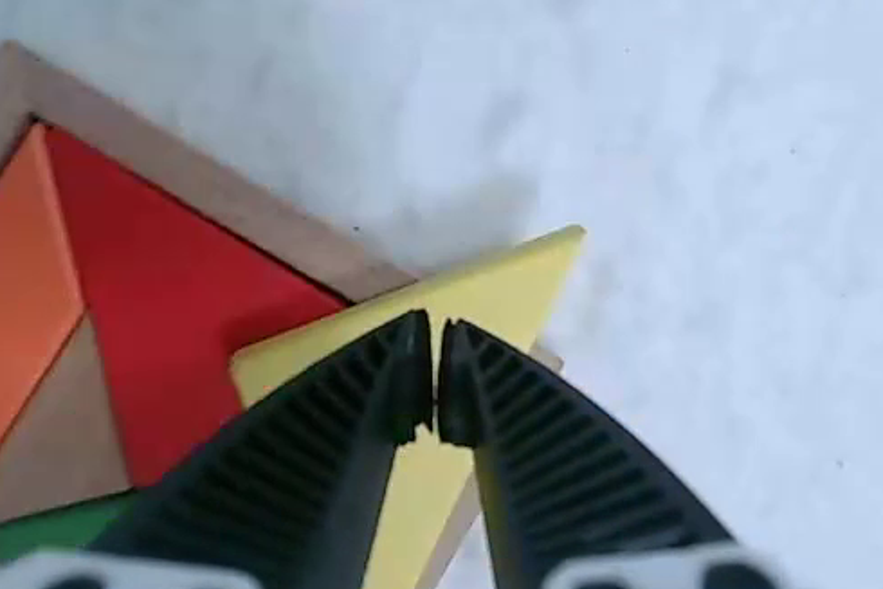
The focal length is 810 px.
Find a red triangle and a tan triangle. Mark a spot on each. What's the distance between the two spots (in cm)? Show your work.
Red triangle: at (175, 289), depth: about 15.1 cm
Tan triangle: at (60, 454), depth: about 15.2 cm
Difference across the image: about 3.7 cm
Depth difference = 15.2 - 15.1 = 0.1 cm
Distance = sqrt(difference across the image^2 + depth difference^2) = sqrt(3.7^2 + 0.1^2) = 3.7 cm
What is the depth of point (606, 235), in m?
0.172
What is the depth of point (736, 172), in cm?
17.4
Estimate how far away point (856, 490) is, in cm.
18.9
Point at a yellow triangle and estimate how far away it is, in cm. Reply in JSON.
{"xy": [505, 292], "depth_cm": 15.6}
